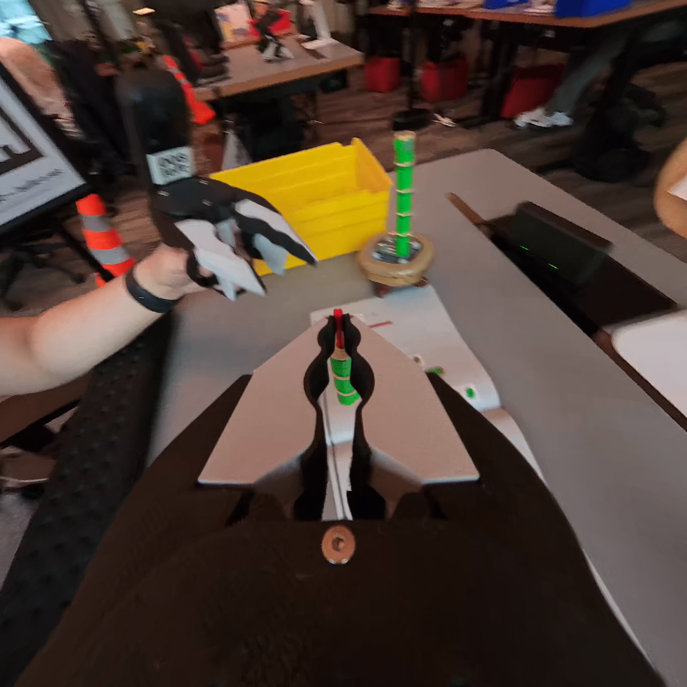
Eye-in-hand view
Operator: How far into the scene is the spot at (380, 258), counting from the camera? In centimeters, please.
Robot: 38.9 cm or so.
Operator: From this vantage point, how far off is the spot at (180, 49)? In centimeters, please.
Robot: The depth is 141.2 cm.
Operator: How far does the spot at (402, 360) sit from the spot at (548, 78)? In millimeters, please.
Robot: It comes to 3346 mm.
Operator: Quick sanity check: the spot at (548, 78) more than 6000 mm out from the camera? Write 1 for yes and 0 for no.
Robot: 0
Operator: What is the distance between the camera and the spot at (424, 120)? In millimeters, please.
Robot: It's about 2678 mm away.
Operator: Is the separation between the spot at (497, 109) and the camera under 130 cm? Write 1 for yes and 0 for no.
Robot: 0
